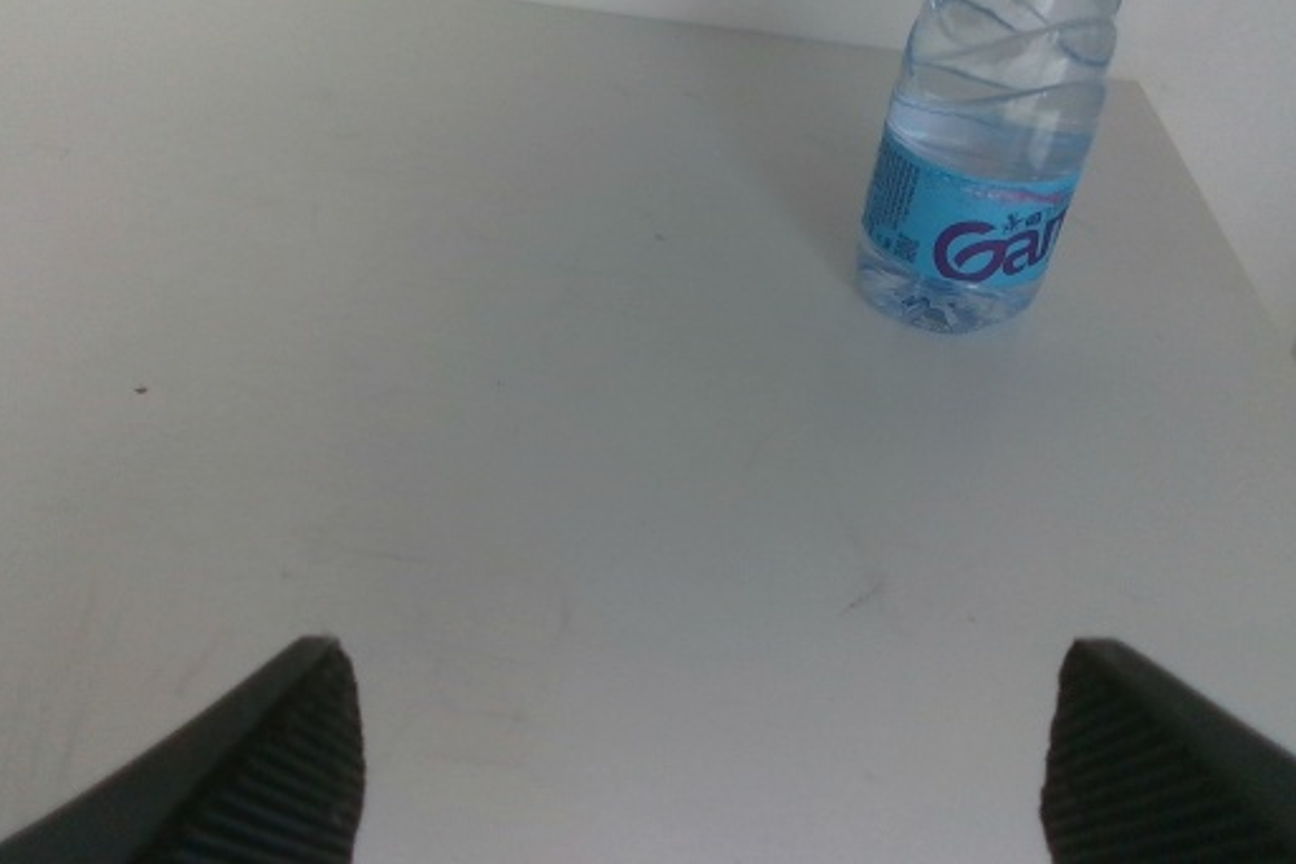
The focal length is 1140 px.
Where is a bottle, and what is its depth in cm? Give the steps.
Pixel: (1014, 34)
Opposite edges: (889, 109), (1085, 158)
Apparent size = sqrt((1085 - 889)**2 + (158 - 109)**2) = 202 px
Physical size ~ 6.4 cm
Distance = focal length * physical size / apparent size = 1140 * 6.4 / 202 = 36.1 cm
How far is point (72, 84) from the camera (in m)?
0.471
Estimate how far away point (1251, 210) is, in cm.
62.2
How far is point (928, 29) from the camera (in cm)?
35.9
